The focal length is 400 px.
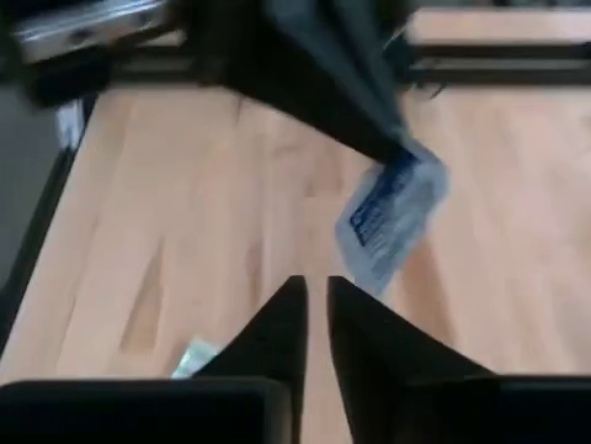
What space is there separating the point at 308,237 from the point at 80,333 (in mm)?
231

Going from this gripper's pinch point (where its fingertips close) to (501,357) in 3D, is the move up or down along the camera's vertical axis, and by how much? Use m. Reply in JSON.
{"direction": "down", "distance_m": 0.099}

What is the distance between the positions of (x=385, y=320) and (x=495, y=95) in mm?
550

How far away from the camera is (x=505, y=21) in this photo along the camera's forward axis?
24.56 inches

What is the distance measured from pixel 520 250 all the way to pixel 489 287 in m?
0.06

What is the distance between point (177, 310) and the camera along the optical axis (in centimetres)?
36.5

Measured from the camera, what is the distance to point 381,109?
140 millimetres

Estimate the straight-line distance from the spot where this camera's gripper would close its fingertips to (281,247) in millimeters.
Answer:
296

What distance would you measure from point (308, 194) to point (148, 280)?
0.618ft

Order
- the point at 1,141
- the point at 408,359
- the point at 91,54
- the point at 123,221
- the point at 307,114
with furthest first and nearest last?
the point at 1,141
the point at 123,221
the point at 307,114
the point at 91,54
the point at 408,359

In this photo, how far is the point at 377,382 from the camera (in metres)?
0.07

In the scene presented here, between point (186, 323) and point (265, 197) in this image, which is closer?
point (186, 323)

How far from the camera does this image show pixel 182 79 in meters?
0.53

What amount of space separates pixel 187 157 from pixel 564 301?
1.363 feet

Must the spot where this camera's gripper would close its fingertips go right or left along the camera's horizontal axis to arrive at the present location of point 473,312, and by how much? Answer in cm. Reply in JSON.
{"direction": "right", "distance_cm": 15.8}

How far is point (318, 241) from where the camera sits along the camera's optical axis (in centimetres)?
41.0

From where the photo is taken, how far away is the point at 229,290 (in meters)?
0.38

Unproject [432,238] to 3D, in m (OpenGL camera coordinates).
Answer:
(0.141, -0.017, -0.417)

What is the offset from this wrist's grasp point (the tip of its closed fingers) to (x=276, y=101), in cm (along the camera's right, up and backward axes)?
(-1.4, 6.6, -4.7)

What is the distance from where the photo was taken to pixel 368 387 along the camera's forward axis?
0.233 feet

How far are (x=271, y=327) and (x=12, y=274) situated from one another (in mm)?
408

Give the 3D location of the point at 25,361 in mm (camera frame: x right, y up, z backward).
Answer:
(-235, -121, -335)

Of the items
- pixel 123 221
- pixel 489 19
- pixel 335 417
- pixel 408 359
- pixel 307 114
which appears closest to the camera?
pixel 408 359

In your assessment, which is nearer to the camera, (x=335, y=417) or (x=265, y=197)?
(x=335, y=417)

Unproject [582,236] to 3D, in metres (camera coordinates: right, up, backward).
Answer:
(0.298, -0.015, -0.424)

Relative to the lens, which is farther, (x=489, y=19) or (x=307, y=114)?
(x=489, y=19)

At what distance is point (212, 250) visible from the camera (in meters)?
0.40
